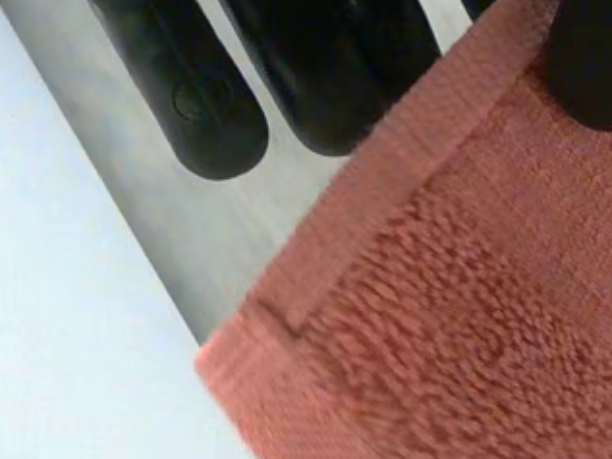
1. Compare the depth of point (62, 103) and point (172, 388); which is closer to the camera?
Point (172, 388).
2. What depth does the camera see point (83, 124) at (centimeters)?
About 80.7 cm.
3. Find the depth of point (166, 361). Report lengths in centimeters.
About 70.4 cm.
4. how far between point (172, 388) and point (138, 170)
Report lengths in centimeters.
About 22.3 cm.
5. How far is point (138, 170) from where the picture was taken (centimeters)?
About 78.4 cm.
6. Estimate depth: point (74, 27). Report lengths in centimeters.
About 81.4 cm.
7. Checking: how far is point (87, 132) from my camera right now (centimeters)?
About 80.4 cm.
